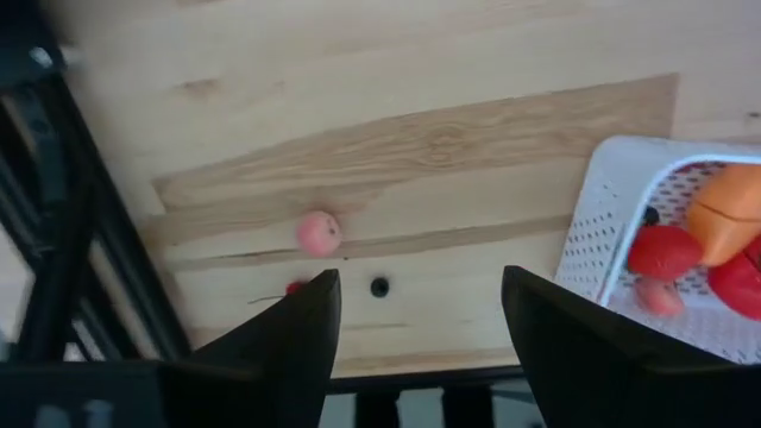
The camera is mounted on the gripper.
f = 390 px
the small red fruit at 667,251 z-depth: 24.8 cm.
the small red fruit at 667,251 side-to-side offset: Right: 17.4 cm.
